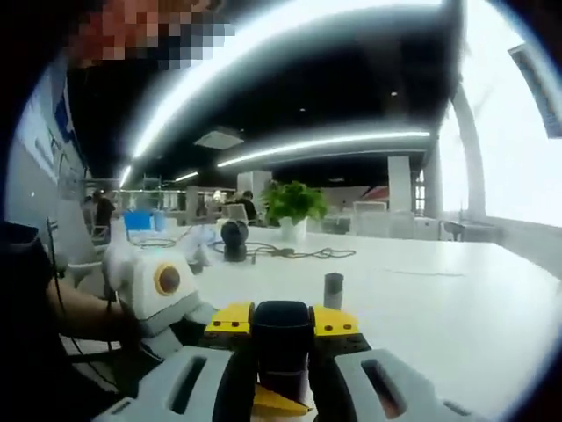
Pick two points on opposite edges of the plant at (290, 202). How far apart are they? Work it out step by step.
Real span ≈ 30.0 cm
Edge pixels: (266, 204), (325, 201)
Span in the image = √((325 − 266)² + (204 − 201)²) = 59 px
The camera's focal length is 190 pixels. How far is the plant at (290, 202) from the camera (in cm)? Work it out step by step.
Depth = focal length × real span ÷ span in the image = 190 × 30.0 ÷ 59 = 96.6 cm
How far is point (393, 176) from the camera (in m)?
4.495
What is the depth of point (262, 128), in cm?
353.1
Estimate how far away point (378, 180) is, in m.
4.790
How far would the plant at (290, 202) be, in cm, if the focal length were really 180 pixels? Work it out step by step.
Depth = focal length × real span ÷ span in the image = 180 × 30.0 ÷ 59 = 91.5 cm
